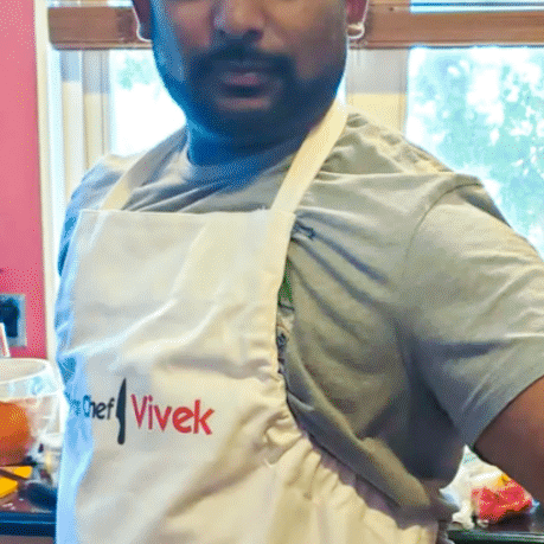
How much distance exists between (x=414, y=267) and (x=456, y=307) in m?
0.05

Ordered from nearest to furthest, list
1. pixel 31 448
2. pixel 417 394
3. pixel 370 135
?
pixel 417 394, pixel 370 135, pixel 31 448

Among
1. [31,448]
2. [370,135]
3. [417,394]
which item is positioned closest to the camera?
[417,394]

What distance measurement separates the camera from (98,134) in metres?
2.14

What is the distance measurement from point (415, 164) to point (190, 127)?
23 centimetres

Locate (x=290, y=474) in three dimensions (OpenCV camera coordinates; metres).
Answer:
(0.02, 0.16, 0.71)

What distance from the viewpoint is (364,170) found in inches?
30.7

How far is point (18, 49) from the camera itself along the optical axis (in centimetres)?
207

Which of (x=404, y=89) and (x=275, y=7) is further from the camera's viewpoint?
(x=404, y=89)

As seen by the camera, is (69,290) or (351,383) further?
(69,290)

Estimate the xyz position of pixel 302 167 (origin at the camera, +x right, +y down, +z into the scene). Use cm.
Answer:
(3, -9, 79)

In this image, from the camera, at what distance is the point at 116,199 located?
963 mm

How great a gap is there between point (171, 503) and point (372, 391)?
0.64 ft

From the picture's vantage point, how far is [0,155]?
2.10m

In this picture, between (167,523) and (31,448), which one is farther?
(31,448)

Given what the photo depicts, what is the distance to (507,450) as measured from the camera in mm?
576

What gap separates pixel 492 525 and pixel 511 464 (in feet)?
3.03

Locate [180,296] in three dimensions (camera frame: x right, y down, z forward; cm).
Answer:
(-8, 2, 78)

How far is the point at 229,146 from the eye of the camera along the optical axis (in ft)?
2.78

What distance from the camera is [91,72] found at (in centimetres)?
214

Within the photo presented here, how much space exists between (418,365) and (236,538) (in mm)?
210

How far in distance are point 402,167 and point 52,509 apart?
1.02 metres

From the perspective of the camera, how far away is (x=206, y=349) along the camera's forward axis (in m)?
0.74
